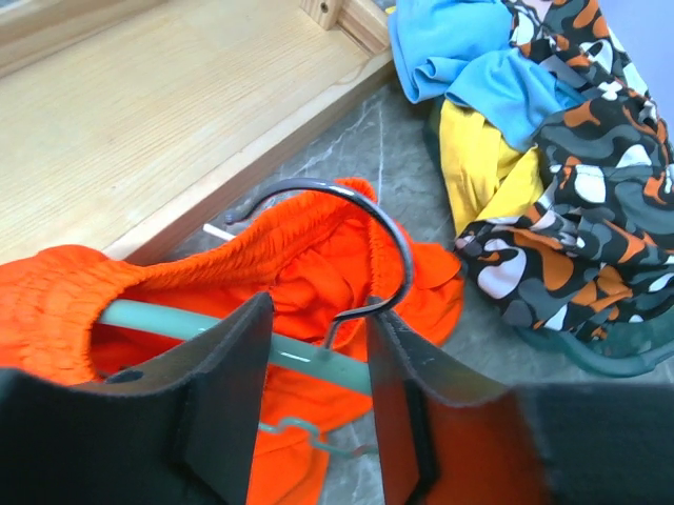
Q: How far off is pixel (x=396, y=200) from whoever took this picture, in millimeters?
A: That's 441 mm.
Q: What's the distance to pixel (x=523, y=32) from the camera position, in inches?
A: 16 in, roughly.
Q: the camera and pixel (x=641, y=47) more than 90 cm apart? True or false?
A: false
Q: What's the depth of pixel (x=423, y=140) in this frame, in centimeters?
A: It's roughly 48 cm from the lens.
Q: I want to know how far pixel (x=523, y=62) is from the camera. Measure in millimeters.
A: About 373 mm from the camera.
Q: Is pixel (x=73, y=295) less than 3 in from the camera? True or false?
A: false
